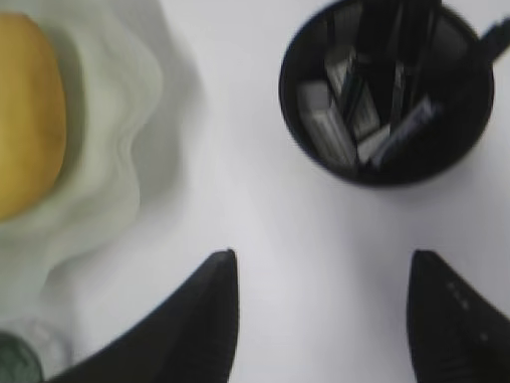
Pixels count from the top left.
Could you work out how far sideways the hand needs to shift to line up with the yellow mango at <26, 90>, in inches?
left 5.9
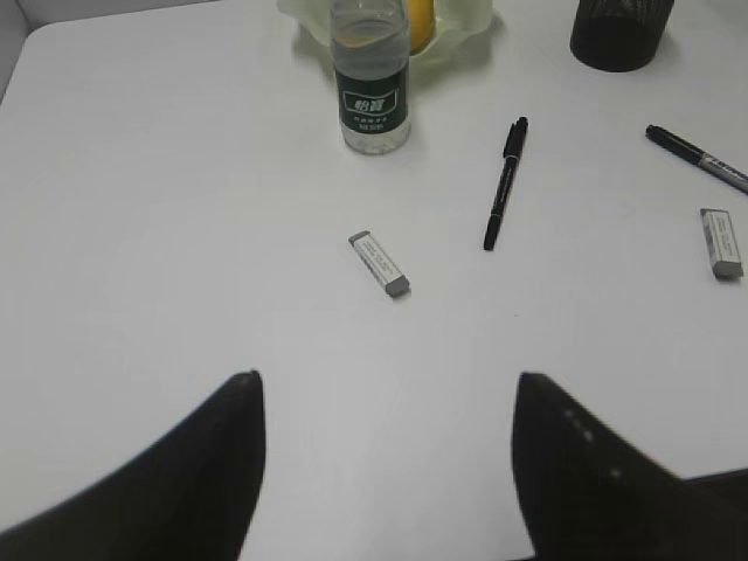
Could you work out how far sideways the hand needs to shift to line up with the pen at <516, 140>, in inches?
right 4.4
